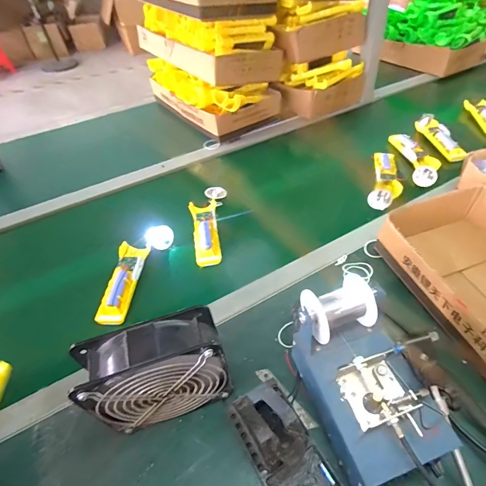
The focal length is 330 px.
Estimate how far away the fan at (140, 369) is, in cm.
38.3
